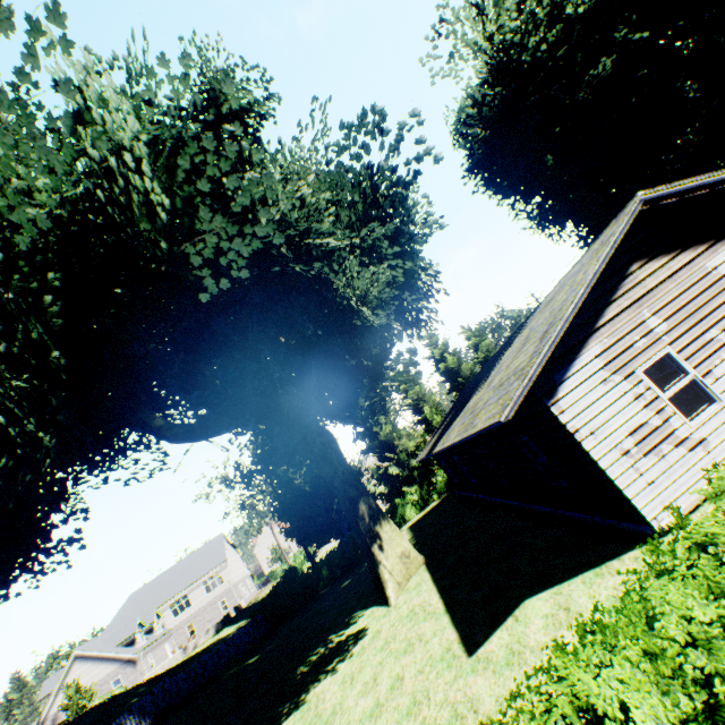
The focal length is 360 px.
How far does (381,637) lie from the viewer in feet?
38.9

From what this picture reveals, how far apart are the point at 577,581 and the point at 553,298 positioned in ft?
25.4

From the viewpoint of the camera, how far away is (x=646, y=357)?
8.21 m

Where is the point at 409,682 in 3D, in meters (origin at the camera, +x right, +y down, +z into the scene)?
(1.08, 7.37, 8.35)

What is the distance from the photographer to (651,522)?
721cm

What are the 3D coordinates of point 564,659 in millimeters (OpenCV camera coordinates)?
(1852, 2724, 3320)

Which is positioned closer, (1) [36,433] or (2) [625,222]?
(2) [625,222]

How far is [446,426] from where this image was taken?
19297mm

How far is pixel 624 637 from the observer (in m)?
3.27

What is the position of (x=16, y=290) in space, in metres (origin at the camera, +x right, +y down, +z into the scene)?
(-8.35, -1.74, 8.75)

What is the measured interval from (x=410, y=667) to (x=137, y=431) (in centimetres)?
1873

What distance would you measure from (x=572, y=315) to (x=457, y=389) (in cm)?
3083

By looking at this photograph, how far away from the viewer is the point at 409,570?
15.6 m

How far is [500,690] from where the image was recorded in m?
6.27

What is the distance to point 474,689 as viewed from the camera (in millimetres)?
6727

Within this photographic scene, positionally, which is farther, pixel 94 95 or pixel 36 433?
pixel 36 433

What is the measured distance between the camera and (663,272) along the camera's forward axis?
28.9 feet

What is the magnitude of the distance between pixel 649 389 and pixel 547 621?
5311mm

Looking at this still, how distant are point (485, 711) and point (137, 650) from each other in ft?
178

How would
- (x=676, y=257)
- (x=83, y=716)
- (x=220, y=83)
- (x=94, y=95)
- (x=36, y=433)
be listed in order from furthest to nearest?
(x=83, y=716)
(x=36, y=433)
(x=220, y=83)
(x=676, y=257)
(x=94, y=95)

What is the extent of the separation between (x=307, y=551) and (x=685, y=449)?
3599cm

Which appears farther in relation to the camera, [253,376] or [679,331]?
[253,376]

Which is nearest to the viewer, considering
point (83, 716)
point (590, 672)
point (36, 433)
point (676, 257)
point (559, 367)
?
point (590, 672)
